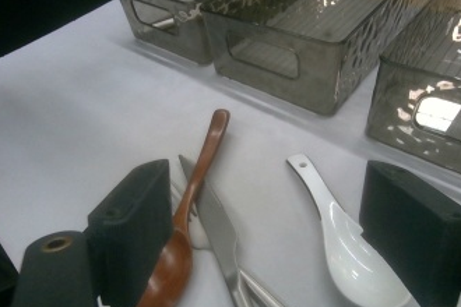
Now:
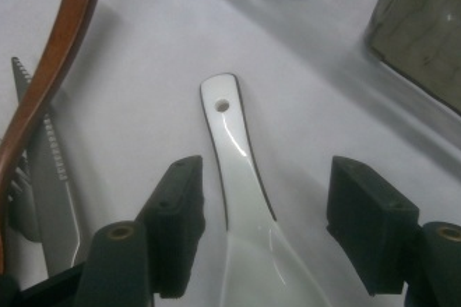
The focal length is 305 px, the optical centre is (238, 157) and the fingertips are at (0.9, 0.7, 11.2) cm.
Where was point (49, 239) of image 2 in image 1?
[216, 241]
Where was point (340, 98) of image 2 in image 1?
[361, 159]
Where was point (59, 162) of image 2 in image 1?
[217, 200]
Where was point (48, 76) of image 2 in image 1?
[207, 158]
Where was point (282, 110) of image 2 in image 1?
[333, 167]
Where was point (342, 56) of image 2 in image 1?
[356, 141]
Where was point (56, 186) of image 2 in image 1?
[218, 212]
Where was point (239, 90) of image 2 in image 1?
[308, 158]
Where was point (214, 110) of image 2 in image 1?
[299, 167]
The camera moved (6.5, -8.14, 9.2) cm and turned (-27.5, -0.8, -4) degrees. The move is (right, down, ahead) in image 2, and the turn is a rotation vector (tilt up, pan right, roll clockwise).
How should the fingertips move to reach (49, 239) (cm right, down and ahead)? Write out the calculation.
In image 1: (216, 241)
Lens distortion: small
Corrected for the turn = (216, 241) rotated by (27.5, 0.8, 4) degrees = (220, 90)
Parallax in x = 220 − 49 = 171 px
Pixels from centre = 220 − 238 = -18 px
Depth = (focal length × move right − pixels from centre × move ahead) / parallax = (305 × 6.5 − (-18) × 9.2) / 171 = (1982.5 − (-165.6)) / 171 = 2148.1 / 171 = 12.6 cm
Right of the camera = (x − centre x) × depth / focal length = (49 − 238) × 12.6 / 305 = -7.8 cm
Down from the camera = (y − centre y) × depth / focal length = (239 − 157) × 12.6 / 305 = 3.4 cm
From the fingertips = (right, down, depth) − fingertips = (-7.8, 3.4, 12.6) − (0.9, 0.7, 11.2) = (-8.7, 2.7, 1.4) cm
Would the fingertips close on that exact spot? no
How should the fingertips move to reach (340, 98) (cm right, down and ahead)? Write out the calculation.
In image 1: (361, 159)
Lens distortion: small
Corrected for the turn = (361, 159) rotated by (27.5, 0.8, 4) degrees = (386, 11)
Parallax in y = 11 − 98 = -87 px
Pixels from centre = 11 − 157 = -146 px
Depth = (focal length × move down − pixels from centre × move ahead) / parallax = (305 × (-8.14) − (-146) × 9.2) / (-87) = (-2482.7 − (-1343.2)) / (-87) = -1139.5 / (-87) = 13.1 cm
Right of the camera = (x − centre x) × depth / focal length = (340 − 238) × 13.1 / 305 = 4.4 cm
Down from the camera = (y − centre y) × depth / focal length = (98 − 157) × 13.1 / 305 = -2.5 cm
From the fingertips = (right, down, depth) − fingertips = (4.4, -2.5, 13.1) − (0.9, 0.7, 11.2) = (3.5, -3.2, 1.9) cm
Would the fingertips close on that exact spot? no
